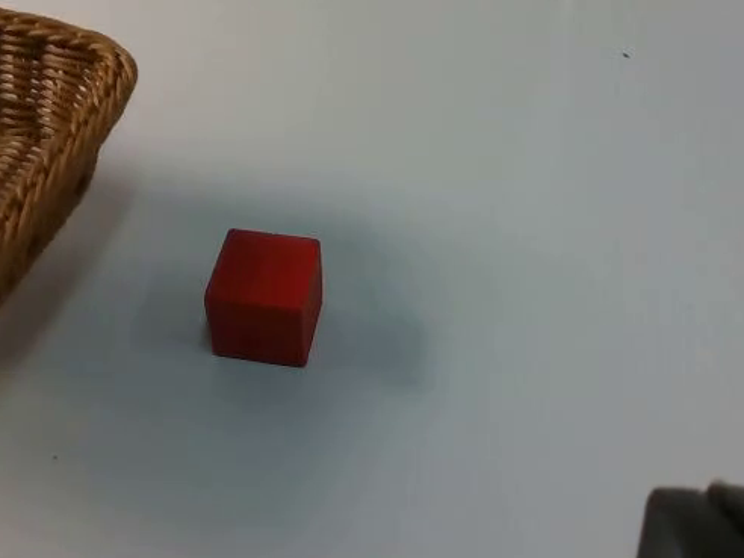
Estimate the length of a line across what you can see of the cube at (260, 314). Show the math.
Physical size ≈ 6.6 cm
Edge pixels: (254, 360), (272, 234)
Size in pixels = √((272 − 254)² + (360 − 234)²) = 127 px
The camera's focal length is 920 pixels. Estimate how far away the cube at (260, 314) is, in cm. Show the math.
Depth = focal length × physical size / size in pixels = 920 × 6.6 / 127 = 47.8 cm
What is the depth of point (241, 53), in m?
0.674
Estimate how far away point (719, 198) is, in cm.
56.7
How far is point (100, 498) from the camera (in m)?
0.429
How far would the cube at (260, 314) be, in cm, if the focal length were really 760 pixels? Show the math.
Depth = focal length × physical size / size in pixels = 760 × 6.6 / 127 = 39.5 cm
